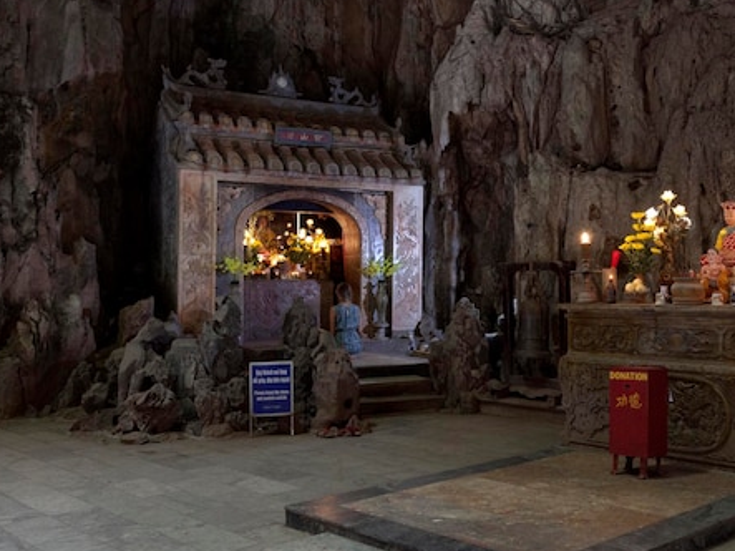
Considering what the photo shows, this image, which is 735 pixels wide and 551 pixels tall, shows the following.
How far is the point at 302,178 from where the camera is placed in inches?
658

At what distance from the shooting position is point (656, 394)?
6.30 metres

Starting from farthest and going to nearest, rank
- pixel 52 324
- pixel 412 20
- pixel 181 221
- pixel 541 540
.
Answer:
1. pixel 412 20
2. pixel 181 221
3. pixel 52 324
4. pixel 541 540

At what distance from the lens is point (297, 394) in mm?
10383

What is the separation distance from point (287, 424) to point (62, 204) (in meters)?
7.55

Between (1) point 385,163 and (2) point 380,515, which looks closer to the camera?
(2) point 380,515

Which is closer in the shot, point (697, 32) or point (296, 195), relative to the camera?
point (697, 32)

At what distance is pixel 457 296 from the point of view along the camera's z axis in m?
18.9

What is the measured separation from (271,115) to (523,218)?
240 inches

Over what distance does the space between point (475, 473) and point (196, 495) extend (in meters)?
2.36

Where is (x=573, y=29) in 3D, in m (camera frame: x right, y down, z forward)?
(3.88, -4.64, 15.00)

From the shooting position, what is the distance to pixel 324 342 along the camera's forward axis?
10.5m

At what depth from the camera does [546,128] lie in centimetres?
1523

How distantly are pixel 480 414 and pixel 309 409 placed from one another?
8.67ft

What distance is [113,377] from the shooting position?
431 inches

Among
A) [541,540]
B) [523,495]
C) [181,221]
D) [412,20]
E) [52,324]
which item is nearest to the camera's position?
[541,540]

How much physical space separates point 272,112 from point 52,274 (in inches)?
255

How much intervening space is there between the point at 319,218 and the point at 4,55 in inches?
364

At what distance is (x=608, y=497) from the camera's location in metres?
5.90

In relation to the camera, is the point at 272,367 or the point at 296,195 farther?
the point at 296,195

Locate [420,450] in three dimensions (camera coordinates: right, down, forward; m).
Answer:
(0.58, 1.90, 8.63)

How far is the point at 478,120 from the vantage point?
16.8 meters

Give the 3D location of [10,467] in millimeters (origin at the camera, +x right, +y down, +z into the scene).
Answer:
(-3455, 1864, 7963)
